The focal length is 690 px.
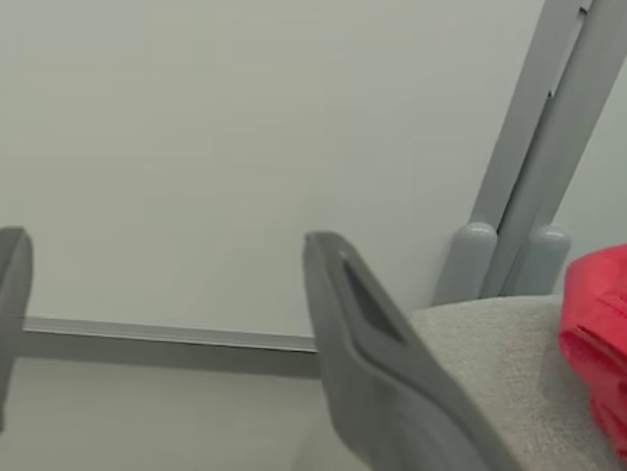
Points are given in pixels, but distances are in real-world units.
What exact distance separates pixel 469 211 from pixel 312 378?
26.6 cm

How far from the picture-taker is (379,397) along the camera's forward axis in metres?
0.09

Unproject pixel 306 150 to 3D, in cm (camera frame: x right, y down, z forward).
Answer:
(-0.6, -7.6, 62.9)

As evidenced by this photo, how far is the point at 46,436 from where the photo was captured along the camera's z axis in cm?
66.6

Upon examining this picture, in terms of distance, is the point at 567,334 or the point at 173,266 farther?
the point at 173,266

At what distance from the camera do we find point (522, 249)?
715mm

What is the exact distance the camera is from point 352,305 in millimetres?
96

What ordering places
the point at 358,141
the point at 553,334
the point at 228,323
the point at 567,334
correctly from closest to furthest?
1. the point at 567,334
2. the point at 553,334
3. the point at 358,141
4. the point at 228,323

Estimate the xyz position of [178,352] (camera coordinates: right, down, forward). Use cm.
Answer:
(-15.7, 14.0, 80.3)

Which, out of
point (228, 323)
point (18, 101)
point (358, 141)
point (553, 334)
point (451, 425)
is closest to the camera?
point (451, 425)

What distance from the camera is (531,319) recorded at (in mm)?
409

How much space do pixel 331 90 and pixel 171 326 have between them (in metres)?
0.30

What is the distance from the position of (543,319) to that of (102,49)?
0.38 metres

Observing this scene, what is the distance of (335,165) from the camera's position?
64.2cm

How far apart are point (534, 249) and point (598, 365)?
0.41 m

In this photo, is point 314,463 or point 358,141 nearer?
point 314,463

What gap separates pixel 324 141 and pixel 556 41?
201 mm

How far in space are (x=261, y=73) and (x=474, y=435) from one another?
1.739 feet

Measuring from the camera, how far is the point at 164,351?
0.80 m

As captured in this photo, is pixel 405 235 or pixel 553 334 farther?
pixel 405 235

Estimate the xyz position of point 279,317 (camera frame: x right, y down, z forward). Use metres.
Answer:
(-0.036, 0.087, 0.735)

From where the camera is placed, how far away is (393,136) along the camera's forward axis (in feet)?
2.08

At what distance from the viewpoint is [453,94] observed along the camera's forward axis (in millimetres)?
622
